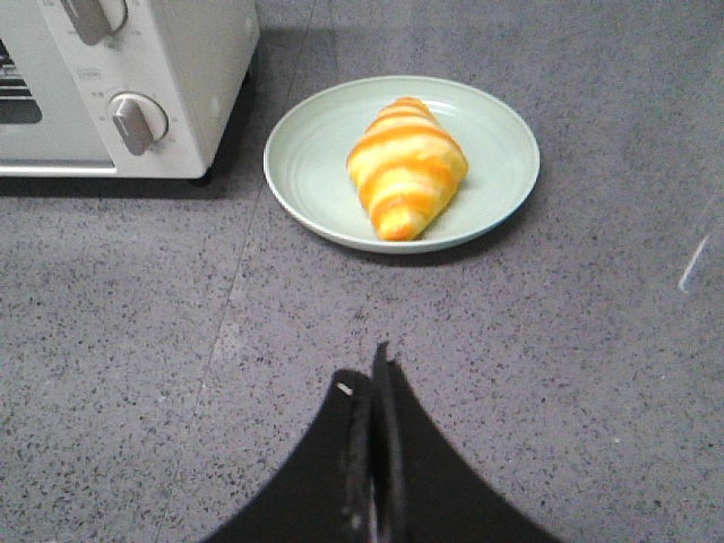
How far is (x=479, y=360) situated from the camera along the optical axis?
1.029 feet

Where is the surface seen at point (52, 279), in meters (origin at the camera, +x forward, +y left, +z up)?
(0.366, 0.199, -0.014)

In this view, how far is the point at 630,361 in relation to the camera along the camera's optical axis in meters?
0.309

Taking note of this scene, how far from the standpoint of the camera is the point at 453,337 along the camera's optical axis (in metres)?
0.324

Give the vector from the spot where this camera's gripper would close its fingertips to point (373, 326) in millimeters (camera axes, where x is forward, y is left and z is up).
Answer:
(215, -6, -9)

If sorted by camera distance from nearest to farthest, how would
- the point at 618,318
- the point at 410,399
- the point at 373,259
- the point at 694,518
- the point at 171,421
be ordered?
the point at 410,399
the point at 694,518
the point at 171,421
the point at 618,318
the point at 373,259

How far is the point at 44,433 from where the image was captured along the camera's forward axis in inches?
11.65

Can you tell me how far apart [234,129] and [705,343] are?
0.372 metres

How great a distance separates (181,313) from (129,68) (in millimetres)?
147

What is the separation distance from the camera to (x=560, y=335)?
0.322m

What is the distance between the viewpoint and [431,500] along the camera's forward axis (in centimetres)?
6.9

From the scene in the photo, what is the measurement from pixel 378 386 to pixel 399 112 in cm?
32.0

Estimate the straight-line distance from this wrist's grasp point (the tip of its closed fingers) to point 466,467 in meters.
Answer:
0.042

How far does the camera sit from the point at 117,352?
0.327m

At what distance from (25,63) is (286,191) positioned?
0.172 meters

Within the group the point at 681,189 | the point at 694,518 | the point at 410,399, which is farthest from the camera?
the point at 681,189

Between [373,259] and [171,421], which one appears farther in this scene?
[373,259]

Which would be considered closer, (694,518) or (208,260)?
(694,518)

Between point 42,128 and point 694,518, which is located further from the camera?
point 42,128

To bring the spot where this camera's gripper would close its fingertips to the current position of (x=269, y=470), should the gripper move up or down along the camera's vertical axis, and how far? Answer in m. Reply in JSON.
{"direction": "down", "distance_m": 0.073}

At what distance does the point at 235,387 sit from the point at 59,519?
0.330ft

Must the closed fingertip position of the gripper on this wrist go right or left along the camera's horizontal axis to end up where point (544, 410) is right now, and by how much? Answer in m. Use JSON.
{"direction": "right", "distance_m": 0.094}

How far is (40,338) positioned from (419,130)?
0.267m

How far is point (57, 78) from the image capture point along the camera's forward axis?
0.337 meters

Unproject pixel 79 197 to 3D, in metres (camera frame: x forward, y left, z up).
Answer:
(0.420, 0.208, 0.046)

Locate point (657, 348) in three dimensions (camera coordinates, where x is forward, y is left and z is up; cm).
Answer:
(31.4, -16.7, -5.1)

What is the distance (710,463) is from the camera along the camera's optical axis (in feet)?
0.889
